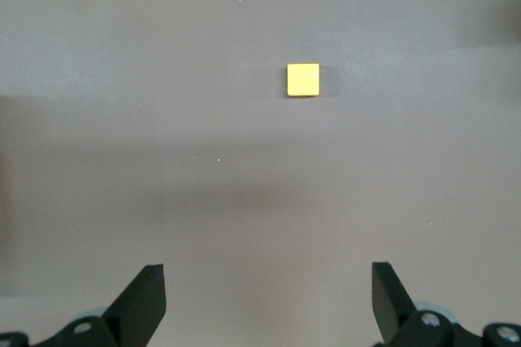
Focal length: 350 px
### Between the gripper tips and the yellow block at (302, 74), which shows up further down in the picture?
the gripper tips

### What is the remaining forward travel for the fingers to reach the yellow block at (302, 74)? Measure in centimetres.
40.3 cm

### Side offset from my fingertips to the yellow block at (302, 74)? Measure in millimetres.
right 32 mm

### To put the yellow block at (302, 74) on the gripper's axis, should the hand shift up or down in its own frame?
up

